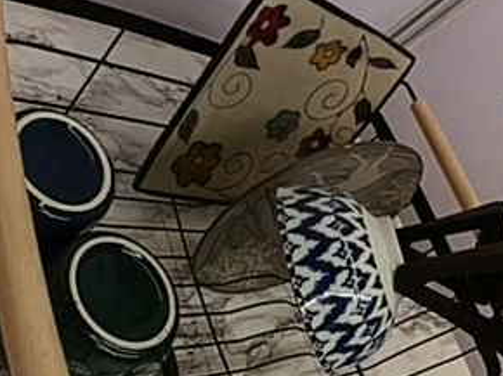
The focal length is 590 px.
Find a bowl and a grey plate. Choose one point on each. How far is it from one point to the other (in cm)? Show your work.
Bowl: pixel (342, 252), depth ≈ 29.4 cm
Grey plate: pixel (238, 257), depth ≈ 50.4 cm
Difference across the image ≈ 8.2 cm
Depth difference = 50.4 - 29.4 = 21.0 cm
Total distance = √(difference across the image² + depth difference²) = √(8.2² + 21.0²) = 22.5 cm
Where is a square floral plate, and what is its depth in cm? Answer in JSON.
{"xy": [299, 71], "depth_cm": 48.8}
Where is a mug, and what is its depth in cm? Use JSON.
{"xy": [115, 304], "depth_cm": 30.2}
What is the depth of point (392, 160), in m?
0.475
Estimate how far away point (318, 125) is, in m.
0.559
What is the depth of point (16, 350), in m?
0.163
